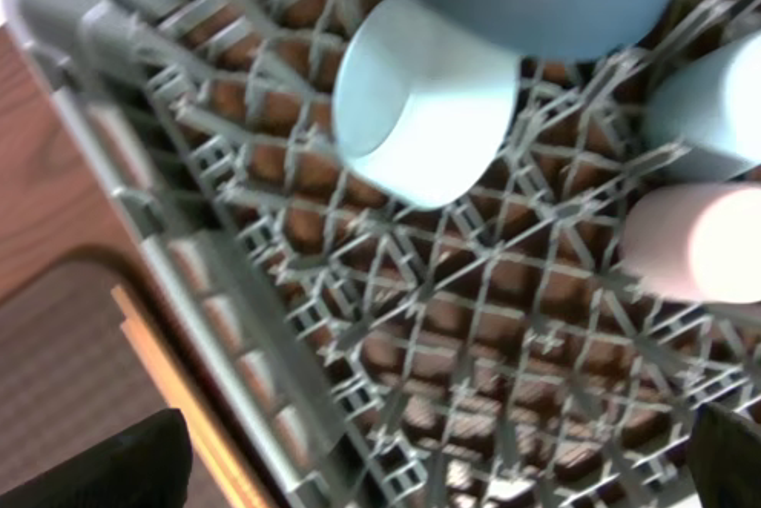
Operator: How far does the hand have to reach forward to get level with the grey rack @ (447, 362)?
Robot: 22.3 cm.
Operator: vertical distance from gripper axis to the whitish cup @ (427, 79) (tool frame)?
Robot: Up by 5.5 cm.
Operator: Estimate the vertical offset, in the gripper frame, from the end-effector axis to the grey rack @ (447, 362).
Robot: Down by 13.7 cm.
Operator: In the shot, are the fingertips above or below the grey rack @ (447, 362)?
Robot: Below.
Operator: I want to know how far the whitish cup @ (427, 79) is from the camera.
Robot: 23.5 cm.
